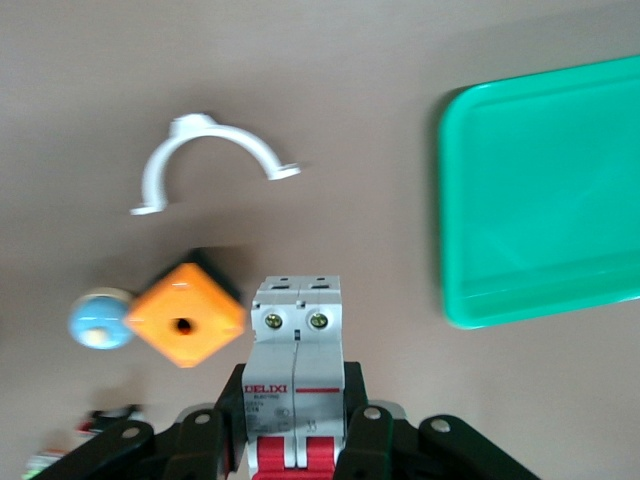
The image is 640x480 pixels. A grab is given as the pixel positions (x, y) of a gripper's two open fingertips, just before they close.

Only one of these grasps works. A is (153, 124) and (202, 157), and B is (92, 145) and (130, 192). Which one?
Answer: A

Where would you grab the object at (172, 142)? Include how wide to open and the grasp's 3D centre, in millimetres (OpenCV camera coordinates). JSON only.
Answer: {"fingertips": [[186, 101], [203, 146]], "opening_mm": 40, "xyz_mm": [-112, -102, 337]}

